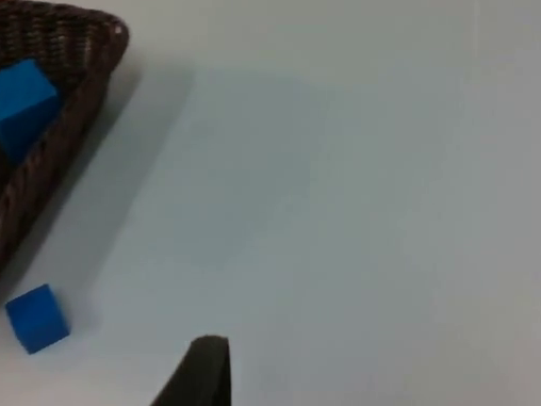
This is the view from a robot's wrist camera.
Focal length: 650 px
depth to the surface at column 250, row 197 (centimetres) = 50.4
the small blue block near column 36, row 318 depth estimate (centimetres) = 41.0
distance from the surface at column 429, row 126 to the small blue block near column 36, row 318 (centimetres) = 34.3
direct distance the surface at column 250, row 197–the surface at column 262, row 149 (centimetres) = 5.3
point-to-point distance the surface at column 340, row 182–the surface at column 46, row 167 (centimetres) = 22.1
